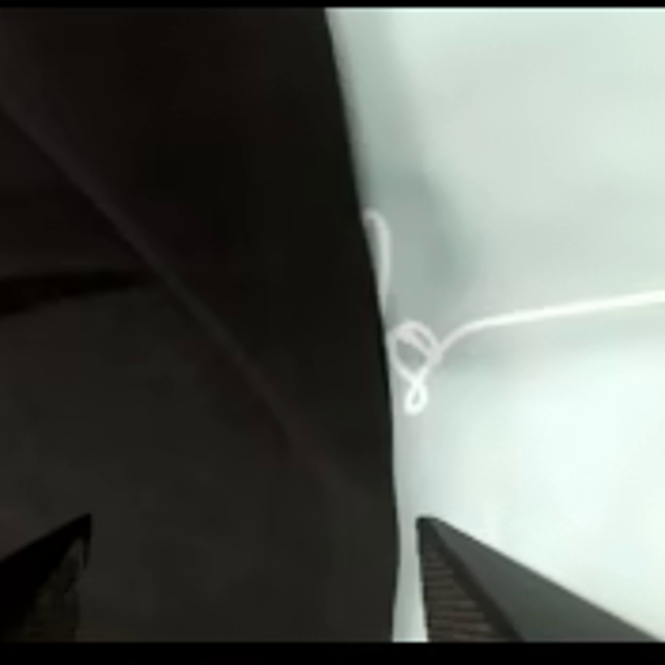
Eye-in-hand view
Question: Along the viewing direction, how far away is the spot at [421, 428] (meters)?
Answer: about 0.208m

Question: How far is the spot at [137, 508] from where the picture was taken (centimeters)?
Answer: about 24.8cm

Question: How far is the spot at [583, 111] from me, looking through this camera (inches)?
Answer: about 6.3in

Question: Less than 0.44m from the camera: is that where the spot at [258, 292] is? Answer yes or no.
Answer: yes

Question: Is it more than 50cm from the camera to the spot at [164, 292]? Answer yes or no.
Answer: no

